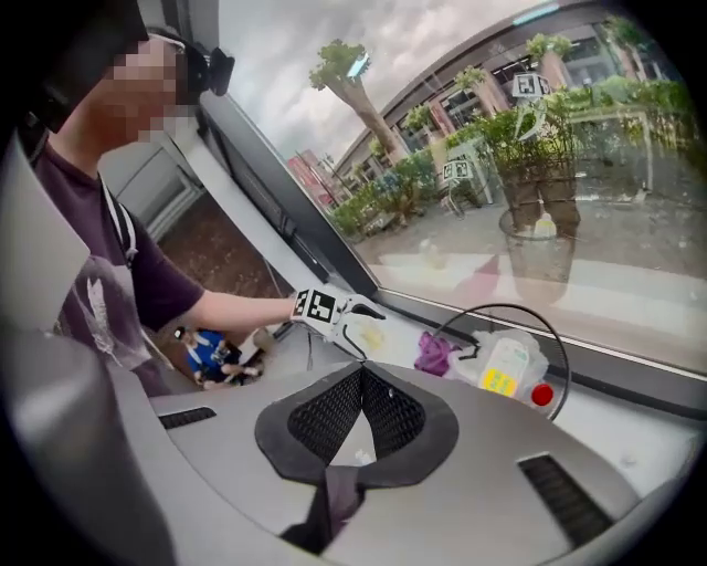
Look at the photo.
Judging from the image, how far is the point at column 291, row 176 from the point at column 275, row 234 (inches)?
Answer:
31 inches
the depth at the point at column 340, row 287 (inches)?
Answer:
49 inches
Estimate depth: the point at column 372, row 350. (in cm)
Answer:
66 centimetres
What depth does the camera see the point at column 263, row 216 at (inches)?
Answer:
46 inches
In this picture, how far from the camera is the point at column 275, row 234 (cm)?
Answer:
124 centimetres
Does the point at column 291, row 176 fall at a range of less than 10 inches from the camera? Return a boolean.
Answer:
false
